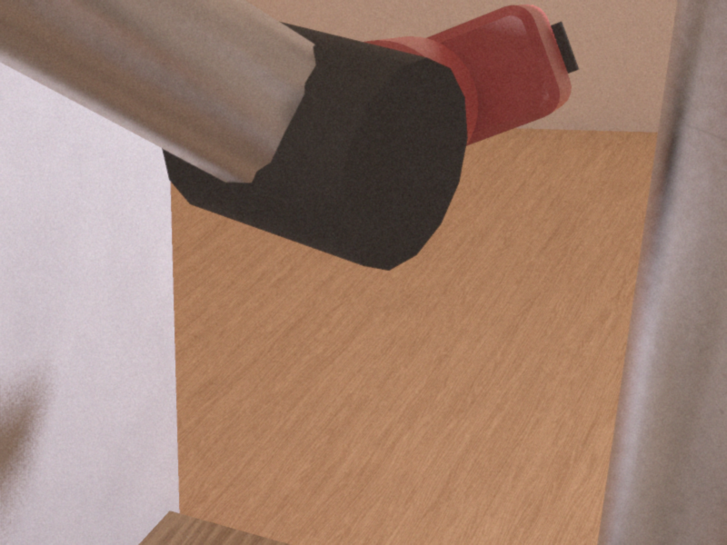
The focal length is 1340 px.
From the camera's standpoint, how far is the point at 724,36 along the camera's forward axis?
0.774ft

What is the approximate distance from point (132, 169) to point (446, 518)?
1267 mm

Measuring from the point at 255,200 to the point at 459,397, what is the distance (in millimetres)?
1865

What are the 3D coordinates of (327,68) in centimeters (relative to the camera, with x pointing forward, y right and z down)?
(34.1, -0.9, -5.2)

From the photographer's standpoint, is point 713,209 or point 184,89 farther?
point 184,89

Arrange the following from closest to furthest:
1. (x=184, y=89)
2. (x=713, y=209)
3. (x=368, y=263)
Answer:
(x=713, y=209) < (x=184, y=89) < (x=368, y=263)

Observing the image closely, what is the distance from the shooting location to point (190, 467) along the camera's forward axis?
6.506 feet

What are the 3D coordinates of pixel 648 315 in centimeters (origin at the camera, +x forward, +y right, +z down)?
(27.0, 5.7, 0.9)

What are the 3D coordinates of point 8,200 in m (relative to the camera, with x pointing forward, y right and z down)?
(0.614, -0.163, -0.033)

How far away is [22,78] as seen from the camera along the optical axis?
0.61 metres

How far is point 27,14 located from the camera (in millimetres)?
300

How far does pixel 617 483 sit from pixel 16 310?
41.2cm

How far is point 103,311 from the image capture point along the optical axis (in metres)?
0.71

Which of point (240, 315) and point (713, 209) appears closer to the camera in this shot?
point (713, 209)

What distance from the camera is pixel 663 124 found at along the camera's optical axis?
26.1cm

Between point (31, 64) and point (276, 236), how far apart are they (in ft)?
8.01

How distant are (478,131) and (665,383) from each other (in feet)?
0.75

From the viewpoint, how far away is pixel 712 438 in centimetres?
25.7

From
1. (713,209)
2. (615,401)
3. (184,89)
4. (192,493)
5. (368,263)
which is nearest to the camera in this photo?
(713,209)

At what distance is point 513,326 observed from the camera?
2.43m

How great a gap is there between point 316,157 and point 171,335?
47.9 centimetres

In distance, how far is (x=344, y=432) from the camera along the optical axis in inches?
82.06

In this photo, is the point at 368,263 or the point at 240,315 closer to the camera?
the point at 368,263
